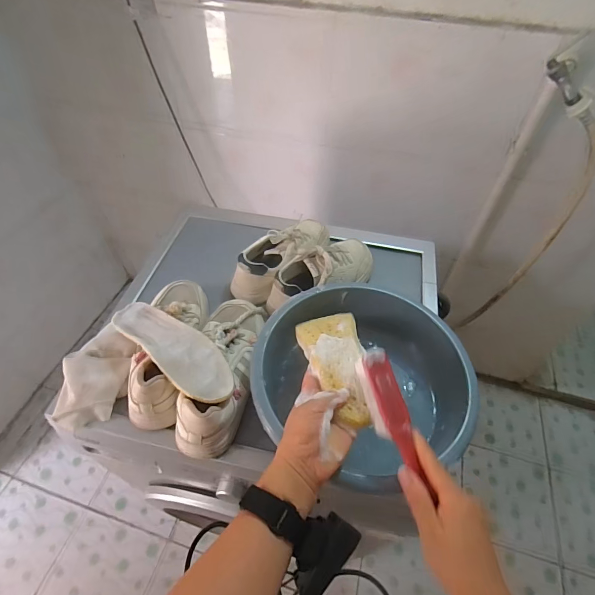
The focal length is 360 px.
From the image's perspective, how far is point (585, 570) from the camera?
116.0 cm

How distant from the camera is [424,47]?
797 mm

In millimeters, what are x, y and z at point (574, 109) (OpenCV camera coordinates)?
(488, -331, 632)

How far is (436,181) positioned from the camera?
1007 millimetres

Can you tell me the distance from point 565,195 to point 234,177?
3.013 feet

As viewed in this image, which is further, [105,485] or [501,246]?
[105,485]

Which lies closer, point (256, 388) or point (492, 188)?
point (256, 388)

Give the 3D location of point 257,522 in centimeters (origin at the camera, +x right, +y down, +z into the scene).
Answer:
(-3.6, 20.3, 32.3)

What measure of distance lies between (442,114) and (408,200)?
9.75 inches

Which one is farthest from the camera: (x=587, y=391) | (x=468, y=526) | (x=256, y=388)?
(x=587, y=391)

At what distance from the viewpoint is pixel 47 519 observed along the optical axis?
1175 millimetres

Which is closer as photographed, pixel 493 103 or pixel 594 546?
pixel 493 103

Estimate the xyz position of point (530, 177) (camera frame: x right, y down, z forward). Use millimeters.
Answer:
(599, -308, 921)

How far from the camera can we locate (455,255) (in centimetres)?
110.4

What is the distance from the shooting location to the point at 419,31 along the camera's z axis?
2.553ft

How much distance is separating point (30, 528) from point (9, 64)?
148.9 centimetres

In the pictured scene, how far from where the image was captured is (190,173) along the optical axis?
3.797 feet

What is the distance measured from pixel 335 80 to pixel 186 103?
1.454 ft

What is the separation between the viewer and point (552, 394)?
1.540m

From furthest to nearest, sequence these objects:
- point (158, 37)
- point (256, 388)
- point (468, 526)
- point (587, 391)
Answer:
point (587, 391)
point (158, 37)
point (256, 388)
point (468, 526)

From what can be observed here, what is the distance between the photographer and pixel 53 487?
1.211 metres

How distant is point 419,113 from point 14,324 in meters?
1.502

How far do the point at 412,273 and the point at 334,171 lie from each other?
0.469 metres
